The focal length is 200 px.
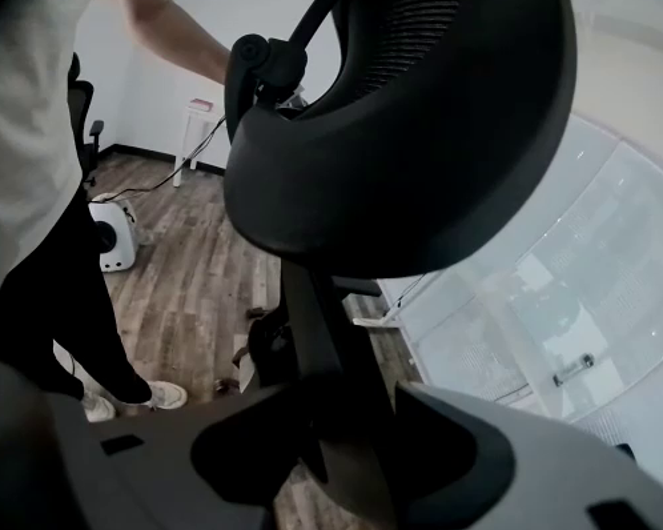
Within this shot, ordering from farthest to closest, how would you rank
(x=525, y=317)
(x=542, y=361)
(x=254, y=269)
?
(x=254, y=269) > (x=525, y=317) > (x=542, y=361)

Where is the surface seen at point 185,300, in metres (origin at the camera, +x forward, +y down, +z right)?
(1.063, 0.185, -0.858)

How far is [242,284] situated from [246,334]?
0.386 m

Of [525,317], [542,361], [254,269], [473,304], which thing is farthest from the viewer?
[254,269]

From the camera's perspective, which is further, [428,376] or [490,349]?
[428,376]

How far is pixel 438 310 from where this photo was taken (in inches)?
56.36

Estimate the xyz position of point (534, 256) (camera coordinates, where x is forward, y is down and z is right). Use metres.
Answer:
(0.911, -0.094, 1.285)

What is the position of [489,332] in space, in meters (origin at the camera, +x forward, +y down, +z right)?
(1.037, 0.433, 1.039)

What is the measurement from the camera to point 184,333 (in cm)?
92.5

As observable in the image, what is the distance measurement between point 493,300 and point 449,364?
57.5 centimetres

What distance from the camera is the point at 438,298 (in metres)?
1.459

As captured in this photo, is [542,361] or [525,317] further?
[525,317]

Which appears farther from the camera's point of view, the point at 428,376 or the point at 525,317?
the point at 428,376

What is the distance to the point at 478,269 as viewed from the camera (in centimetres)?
124.9

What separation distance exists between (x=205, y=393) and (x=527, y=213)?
2179mm

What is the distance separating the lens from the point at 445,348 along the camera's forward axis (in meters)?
1.286

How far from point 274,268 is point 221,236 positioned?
1.695 ft

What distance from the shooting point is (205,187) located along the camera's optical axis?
1.999 metres

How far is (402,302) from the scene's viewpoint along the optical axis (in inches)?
55.72

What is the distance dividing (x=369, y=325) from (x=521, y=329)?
109.5 cm

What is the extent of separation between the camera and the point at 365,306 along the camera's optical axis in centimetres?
176.7

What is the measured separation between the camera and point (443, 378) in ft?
3.984

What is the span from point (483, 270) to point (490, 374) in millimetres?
739
